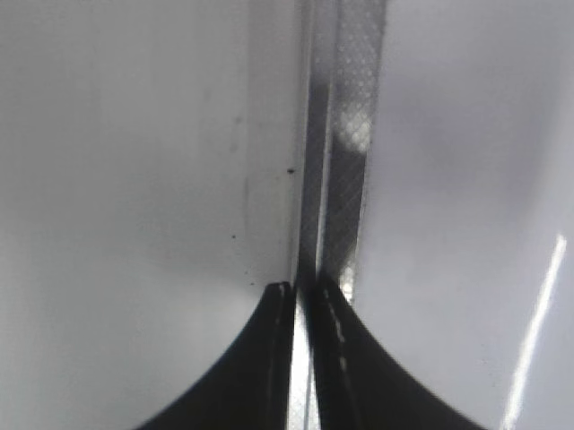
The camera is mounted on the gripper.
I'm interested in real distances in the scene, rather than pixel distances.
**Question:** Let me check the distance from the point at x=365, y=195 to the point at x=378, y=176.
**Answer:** 0.6 centimeters

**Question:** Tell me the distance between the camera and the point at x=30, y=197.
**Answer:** 11.0 centimeters

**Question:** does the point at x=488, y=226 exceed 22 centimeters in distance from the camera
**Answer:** no

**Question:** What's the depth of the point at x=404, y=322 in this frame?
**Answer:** 12.5 centimeters

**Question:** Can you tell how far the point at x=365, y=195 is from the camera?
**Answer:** 11.1 centimeters

